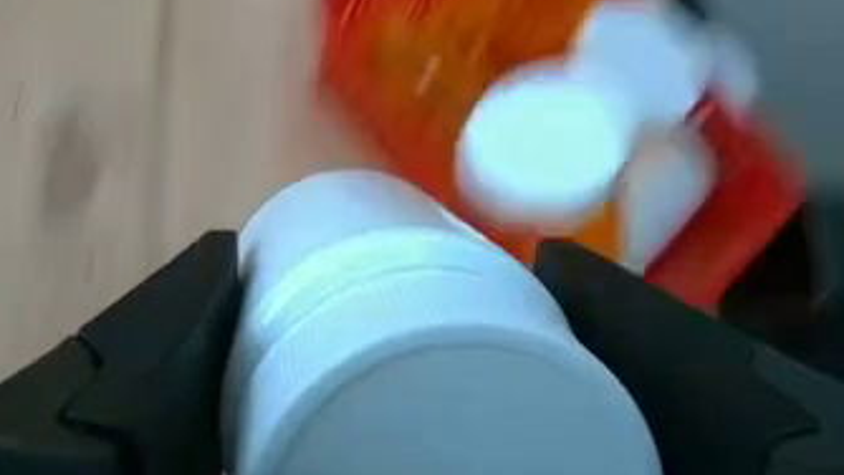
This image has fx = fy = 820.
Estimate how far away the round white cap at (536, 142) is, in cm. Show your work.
Real span ~ 4.6 cm
Opposite edges: (462, 132), (627, 156)
Apparent span = sqrt((627 - 462)**2 + (156 - 132)**2) = 167 px
Depth = focal length * real span / apparent span = 820 * 4.6 / 167 = 22.6 cm
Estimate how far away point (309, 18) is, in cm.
31.4
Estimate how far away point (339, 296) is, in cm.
7.6
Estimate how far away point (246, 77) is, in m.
0.298
